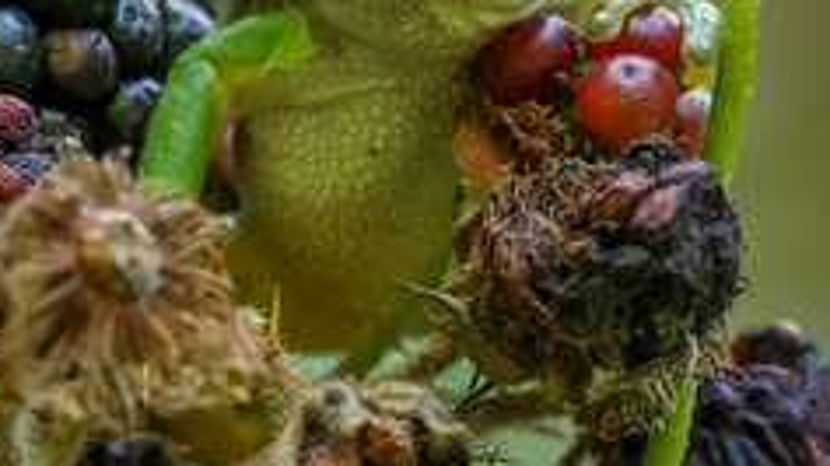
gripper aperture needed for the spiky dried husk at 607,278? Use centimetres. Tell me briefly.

1.2cm

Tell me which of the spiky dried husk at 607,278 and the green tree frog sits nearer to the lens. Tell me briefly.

The spiky dried husk, it seems.

